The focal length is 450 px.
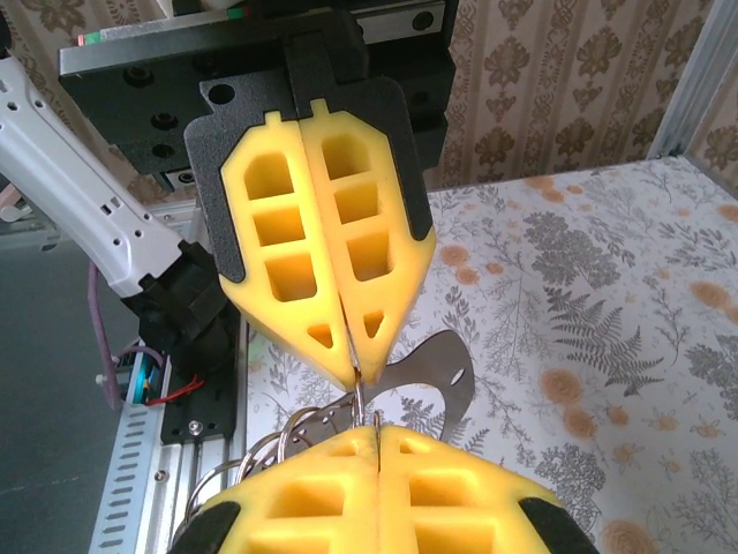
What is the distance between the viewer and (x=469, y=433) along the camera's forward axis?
43.2 cm

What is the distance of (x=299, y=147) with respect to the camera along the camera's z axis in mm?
102

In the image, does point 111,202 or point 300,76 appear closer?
point 300,76

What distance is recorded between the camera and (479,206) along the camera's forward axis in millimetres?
671

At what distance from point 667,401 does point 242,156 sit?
1.614 ft

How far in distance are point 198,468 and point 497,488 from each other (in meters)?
0.427

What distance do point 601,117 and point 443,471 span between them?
2.699 feet

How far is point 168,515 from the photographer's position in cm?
39.4

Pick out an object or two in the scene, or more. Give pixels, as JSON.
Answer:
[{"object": "keyring", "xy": [359, 399]}, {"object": "flat grey metal tag", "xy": [435, 365]}]

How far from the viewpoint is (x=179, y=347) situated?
0.424 meters

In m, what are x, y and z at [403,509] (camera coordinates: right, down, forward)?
(0.004, 0.032, 0.061)

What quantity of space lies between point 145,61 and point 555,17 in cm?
67.3

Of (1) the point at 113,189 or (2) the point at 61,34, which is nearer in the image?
(1) the point at 113,189

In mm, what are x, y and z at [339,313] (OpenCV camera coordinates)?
(-7, 8, 102)

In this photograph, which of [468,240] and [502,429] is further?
[468,240]

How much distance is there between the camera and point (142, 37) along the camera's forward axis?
0.348ft

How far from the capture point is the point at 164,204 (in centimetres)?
71.2

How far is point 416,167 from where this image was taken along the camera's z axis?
0.106 meters
